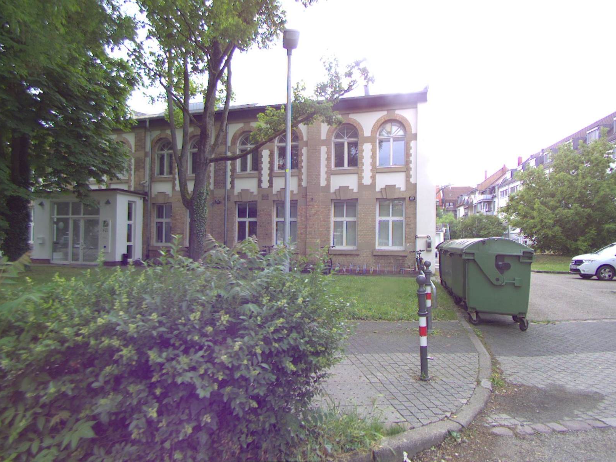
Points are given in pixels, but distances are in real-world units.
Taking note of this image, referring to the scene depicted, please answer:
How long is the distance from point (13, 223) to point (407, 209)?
51.6 ft

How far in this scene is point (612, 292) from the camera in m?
10.7

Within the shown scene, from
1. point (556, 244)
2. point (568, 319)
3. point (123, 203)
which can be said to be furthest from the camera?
point (556, 244)

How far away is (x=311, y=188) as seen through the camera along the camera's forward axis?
1812 centimetres

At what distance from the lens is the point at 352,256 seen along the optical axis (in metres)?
17.7

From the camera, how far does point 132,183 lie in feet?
67.7

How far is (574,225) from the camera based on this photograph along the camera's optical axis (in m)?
28.6

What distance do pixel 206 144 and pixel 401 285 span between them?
8642mm

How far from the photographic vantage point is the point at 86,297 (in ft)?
23.5

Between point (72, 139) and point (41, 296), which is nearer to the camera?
point (41, 296)

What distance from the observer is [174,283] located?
9349 mm

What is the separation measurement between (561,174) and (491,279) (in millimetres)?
24552

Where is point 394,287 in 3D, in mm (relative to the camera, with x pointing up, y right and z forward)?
(-1314, 2069, 9252)

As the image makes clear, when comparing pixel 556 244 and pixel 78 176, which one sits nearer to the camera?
pixel 78 176

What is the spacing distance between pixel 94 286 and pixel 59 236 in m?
15.9

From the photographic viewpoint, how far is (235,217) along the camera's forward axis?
1946cm

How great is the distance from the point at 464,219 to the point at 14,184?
244 feet

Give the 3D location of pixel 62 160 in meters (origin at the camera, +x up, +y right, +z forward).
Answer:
(2.31, -8.40, 12.55)

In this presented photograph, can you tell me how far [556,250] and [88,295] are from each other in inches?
1219

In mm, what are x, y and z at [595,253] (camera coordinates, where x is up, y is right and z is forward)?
(-927, 12033, 16605)

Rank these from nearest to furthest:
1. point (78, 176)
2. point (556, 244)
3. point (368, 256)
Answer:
point (78, 176)
point (368, 256)
point (556, 244)

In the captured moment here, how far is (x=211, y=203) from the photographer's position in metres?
19.4
